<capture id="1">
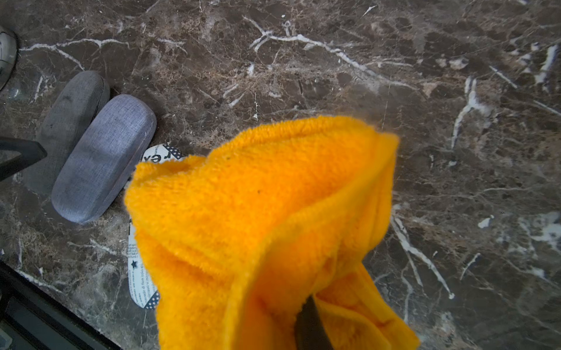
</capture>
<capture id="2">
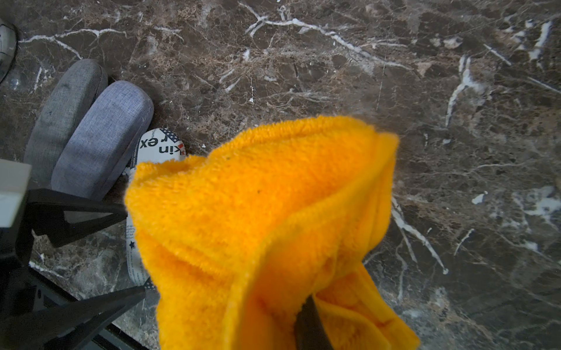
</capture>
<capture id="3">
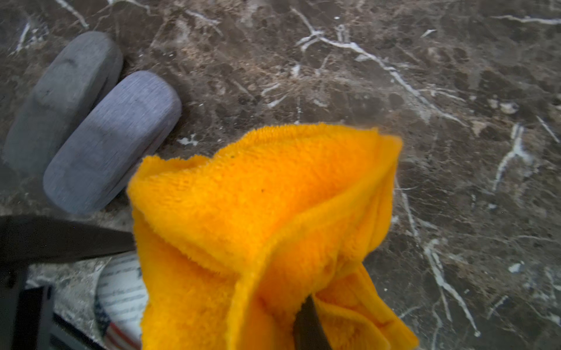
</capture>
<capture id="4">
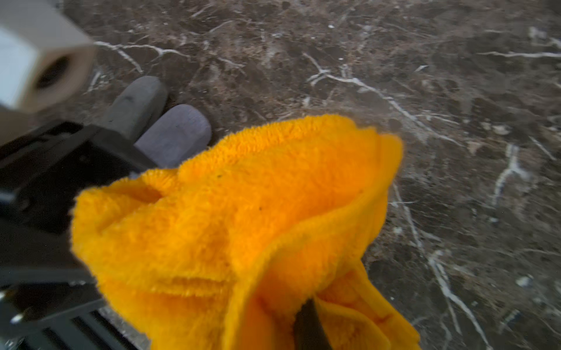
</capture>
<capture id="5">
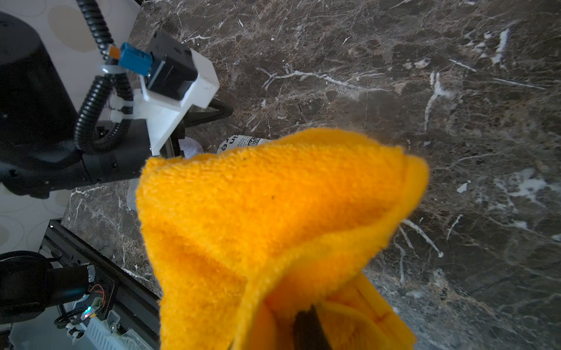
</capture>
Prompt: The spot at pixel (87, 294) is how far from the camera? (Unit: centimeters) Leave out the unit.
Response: 40

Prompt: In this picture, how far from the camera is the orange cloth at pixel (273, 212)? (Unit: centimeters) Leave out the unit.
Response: 7

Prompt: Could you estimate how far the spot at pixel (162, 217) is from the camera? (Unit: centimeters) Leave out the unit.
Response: 8

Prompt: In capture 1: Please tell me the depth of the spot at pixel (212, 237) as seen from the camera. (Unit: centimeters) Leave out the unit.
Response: 7

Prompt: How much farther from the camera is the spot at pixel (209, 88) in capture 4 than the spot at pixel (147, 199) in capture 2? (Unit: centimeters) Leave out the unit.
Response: 22

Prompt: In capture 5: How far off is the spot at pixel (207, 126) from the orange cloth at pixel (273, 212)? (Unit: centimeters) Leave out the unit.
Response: 36

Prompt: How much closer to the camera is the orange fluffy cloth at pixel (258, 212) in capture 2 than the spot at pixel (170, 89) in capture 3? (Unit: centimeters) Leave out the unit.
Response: 14

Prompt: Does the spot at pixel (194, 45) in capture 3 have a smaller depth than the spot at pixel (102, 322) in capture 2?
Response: No.

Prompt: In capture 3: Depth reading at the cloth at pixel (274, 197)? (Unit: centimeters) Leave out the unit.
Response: 7

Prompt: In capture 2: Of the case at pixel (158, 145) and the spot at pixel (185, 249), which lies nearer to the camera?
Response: spot at pixel (185, 249)

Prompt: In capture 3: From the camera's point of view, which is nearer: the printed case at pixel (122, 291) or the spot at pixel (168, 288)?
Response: spot at pixel (168, 288)

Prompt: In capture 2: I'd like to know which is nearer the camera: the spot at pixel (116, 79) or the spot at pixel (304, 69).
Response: spot at pixel (304, 69)

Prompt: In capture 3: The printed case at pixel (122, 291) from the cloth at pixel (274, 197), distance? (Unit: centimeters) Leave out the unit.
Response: 12

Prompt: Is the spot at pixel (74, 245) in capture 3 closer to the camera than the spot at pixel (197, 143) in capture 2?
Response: Yes.

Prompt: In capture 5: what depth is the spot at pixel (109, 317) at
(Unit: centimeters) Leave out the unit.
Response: 37

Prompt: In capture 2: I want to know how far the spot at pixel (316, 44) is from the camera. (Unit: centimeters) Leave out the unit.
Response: 23

